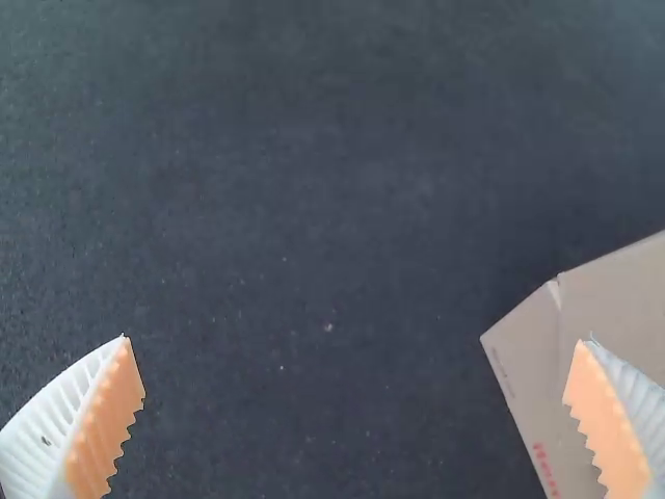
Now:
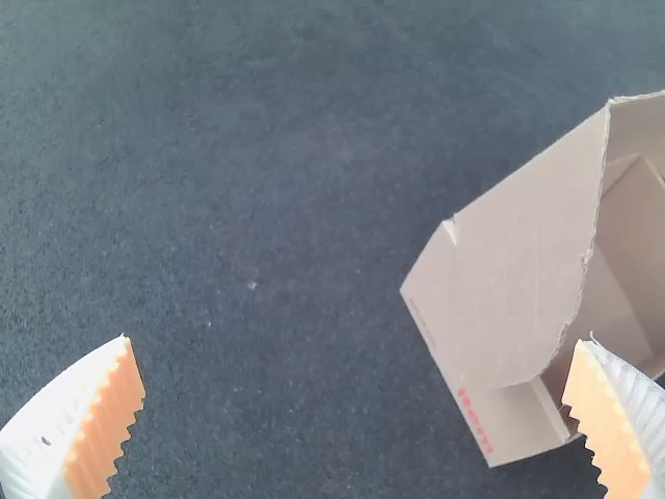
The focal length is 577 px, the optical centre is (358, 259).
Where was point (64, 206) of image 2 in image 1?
[116, 224]
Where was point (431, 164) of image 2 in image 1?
[511, 204]
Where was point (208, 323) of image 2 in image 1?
[280, 367]
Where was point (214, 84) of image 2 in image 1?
[284, 99]
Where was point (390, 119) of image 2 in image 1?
[469, 151]
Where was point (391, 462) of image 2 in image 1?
out of view
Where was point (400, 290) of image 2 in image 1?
[480, 338]
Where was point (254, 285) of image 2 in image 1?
[330, 327]
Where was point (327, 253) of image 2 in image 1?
[408, 295]
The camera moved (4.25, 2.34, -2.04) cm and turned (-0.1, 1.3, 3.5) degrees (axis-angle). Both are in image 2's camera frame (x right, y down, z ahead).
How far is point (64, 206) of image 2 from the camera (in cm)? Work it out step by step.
In image 1: (116, 224)
Lens distortion: too large to triangulate
Estimated depth ≈ 34.2 cm
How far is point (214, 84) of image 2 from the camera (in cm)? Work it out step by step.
In image 1: (284, 99)
Lens distortion: too large to triangulate
Estimated depth ≈ 41.4 cm
